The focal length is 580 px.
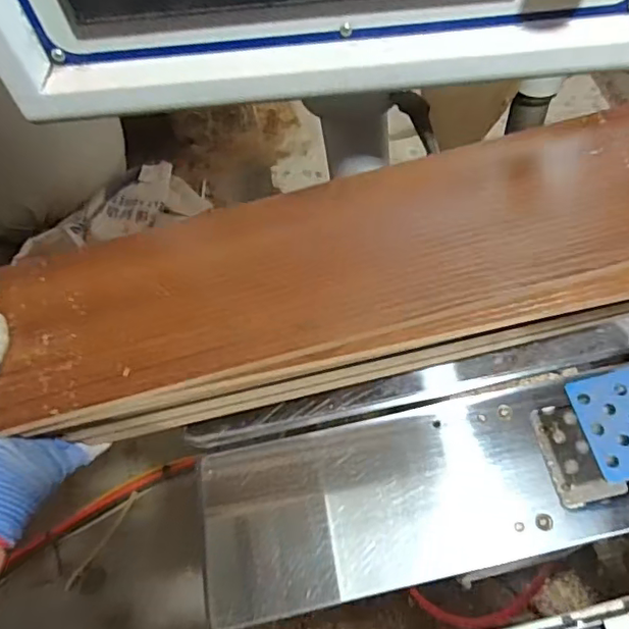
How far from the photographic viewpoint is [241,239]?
1.311ft

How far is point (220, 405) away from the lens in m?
0.472

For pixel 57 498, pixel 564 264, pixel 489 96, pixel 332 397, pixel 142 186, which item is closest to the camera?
pixel 564 264

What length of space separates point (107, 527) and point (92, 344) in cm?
120.2

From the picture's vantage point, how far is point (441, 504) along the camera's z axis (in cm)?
48.1

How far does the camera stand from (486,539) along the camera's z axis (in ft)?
1.491

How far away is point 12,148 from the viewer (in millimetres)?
1541

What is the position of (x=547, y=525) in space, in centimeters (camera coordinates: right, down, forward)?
(18.5, 16.7, 44.9)

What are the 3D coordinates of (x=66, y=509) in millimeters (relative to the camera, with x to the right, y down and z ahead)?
(-580, 459, 1440)

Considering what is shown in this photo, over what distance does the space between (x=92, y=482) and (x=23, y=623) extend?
12.22 inches

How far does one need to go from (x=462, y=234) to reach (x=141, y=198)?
1.505 meters

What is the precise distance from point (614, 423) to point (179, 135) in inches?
72.93

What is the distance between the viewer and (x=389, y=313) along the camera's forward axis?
0.369 meters

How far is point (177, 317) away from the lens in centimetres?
38.8

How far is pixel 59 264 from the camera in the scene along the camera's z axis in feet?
1.369

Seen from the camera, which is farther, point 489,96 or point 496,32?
point 489,96

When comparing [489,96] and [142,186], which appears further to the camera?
[142,186]

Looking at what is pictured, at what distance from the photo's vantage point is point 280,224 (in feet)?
1.307

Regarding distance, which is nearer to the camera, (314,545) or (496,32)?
(496,32)

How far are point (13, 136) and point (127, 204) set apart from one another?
0.314 metres

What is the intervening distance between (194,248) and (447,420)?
26.6cm

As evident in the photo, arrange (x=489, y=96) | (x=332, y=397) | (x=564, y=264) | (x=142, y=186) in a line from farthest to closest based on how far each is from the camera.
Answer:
(x=142, y=186) → (x=489, y=96) → (x=332, y=397) → (x=564, y=264)

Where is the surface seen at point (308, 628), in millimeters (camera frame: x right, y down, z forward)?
(-10, 673, 1265)
